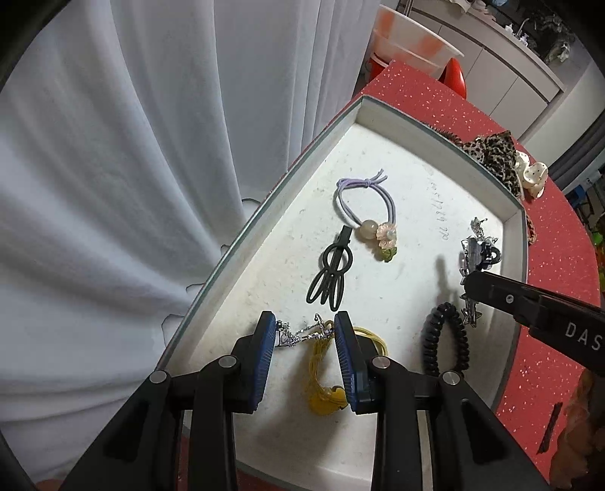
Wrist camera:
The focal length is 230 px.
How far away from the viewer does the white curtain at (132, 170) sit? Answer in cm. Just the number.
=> 22
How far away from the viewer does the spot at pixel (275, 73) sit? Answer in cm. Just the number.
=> 33
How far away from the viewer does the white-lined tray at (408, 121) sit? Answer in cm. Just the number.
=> 18
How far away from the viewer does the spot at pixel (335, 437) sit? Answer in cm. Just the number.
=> 12
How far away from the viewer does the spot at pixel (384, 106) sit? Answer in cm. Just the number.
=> 18
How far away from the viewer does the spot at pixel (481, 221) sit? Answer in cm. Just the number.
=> 18
